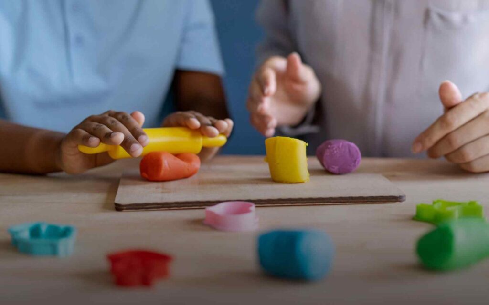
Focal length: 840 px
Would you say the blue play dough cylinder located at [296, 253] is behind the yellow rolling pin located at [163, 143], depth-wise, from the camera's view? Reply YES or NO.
NO
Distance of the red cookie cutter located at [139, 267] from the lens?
approx. 29.1 in
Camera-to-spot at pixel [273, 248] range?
approx. 29.6 in
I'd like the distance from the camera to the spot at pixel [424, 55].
approx. 56.1 in
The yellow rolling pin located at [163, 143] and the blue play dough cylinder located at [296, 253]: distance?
approx. 16.9 in
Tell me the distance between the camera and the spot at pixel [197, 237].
approx. 33.4 in
